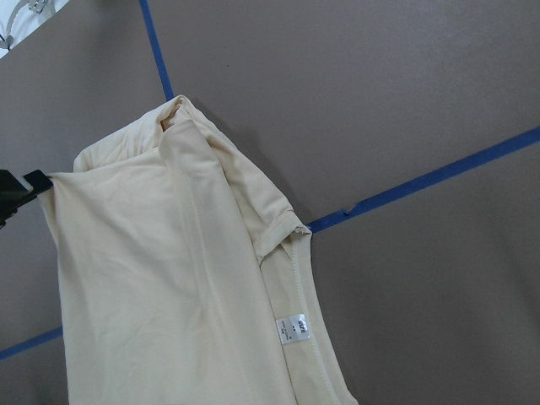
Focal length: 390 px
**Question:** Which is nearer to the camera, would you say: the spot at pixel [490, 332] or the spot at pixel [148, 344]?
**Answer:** The spot at pixel [490, 332]

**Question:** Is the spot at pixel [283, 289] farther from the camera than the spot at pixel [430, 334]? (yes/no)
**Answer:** Yes

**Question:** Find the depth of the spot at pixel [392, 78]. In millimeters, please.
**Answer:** 327 mm

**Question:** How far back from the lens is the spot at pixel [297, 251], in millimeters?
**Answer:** 332 mm

